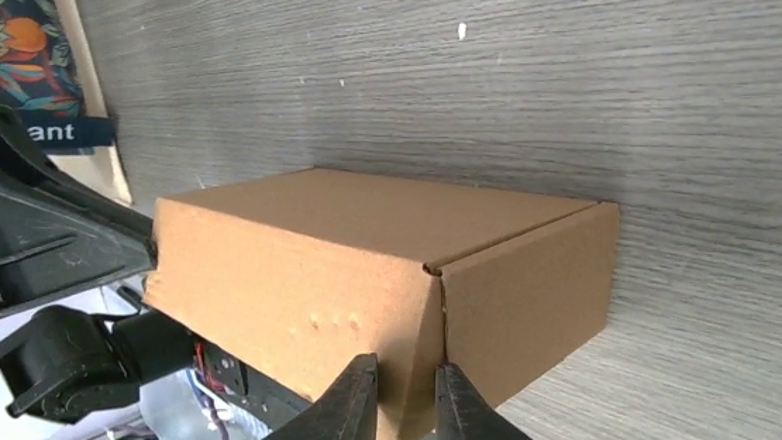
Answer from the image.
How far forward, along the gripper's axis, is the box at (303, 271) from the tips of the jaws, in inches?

1.3 inches

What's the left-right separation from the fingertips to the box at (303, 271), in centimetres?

left by 3.1 centimetres

